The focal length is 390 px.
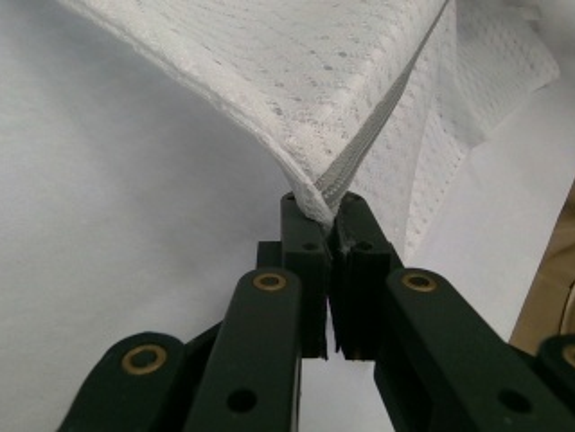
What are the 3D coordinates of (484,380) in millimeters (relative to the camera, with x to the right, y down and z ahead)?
(26, 22, 51)

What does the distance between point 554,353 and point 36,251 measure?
0.365ft

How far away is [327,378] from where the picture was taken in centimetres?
12.9

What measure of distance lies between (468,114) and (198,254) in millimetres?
158

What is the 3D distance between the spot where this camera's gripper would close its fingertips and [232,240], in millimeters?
29

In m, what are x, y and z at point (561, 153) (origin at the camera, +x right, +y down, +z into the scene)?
(0.173, -0.039, 0.247)

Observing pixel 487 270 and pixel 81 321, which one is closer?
pixel 81 321

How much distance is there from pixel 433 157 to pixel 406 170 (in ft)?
0.085

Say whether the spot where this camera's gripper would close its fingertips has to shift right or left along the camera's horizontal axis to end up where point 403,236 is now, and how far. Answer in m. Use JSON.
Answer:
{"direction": "right", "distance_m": 0.039}

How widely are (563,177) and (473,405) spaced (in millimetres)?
246

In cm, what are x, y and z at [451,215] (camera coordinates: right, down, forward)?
(7.5, 0.0, 18.0)

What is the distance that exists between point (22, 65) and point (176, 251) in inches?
2.63

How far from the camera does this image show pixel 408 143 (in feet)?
0.553

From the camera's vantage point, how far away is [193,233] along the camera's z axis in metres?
0.119

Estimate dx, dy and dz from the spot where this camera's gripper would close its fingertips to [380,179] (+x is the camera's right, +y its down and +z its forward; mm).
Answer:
(28, -16, 41)

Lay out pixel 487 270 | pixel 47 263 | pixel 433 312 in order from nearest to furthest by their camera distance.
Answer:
pixel 433 312 < pixel 47 263 < pixel 487 270

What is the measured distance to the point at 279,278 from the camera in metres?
0.075

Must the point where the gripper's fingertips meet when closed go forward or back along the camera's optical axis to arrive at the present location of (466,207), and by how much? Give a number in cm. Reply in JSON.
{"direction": "forward", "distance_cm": 7.5}

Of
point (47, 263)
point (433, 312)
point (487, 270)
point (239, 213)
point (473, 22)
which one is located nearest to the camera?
point (433, 312)

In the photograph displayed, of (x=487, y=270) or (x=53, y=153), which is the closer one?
(x=53, y=153)

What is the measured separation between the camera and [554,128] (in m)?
0.249

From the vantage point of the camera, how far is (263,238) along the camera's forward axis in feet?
0.424

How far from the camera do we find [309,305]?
3.15 inches

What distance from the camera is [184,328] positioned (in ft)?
0.363

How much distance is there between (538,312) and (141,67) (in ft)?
0.973

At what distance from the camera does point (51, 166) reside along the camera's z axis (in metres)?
0.104

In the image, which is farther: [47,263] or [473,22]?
[473,22]
